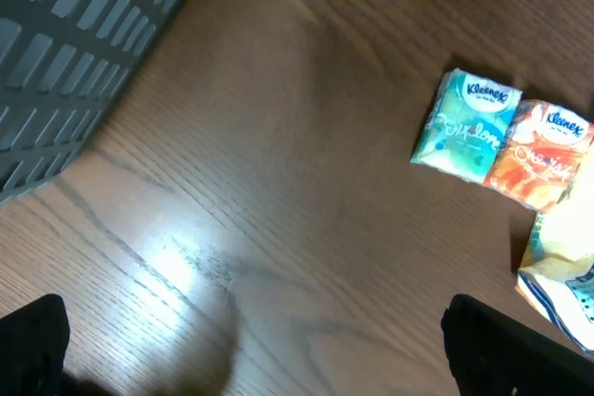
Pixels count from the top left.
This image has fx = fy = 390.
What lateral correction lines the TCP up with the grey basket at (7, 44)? Approximately 0.095 m left.
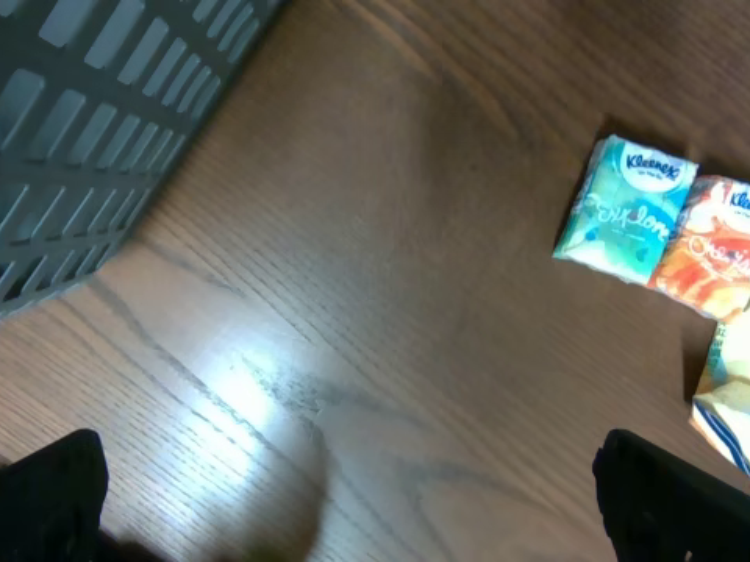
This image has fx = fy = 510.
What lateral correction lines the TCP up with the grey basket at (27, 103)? Approximately 0.095 m left.
